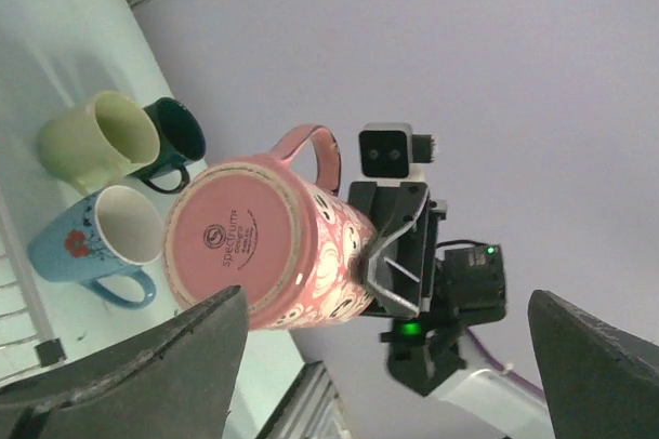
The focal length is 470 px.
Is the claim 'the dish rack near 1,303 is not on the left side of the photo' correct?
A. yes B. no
B. no
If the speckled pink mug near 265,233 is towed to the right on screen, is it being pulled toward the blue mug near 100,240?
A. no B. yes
A. no
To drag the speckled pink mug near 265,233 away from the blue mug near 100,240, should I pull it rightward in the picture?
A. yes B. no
A. yes
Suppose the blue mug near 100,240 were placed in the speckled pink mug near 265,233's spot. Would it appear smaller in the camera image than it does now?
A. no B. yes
A. no
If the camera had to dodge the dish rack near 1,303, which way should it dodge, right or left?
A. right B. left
A. right
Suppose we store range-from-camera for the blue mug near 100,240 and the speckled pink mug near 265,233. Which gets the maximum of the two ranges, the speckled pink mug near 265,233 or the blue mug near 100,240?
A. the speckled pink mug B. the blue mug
B. the blue mug
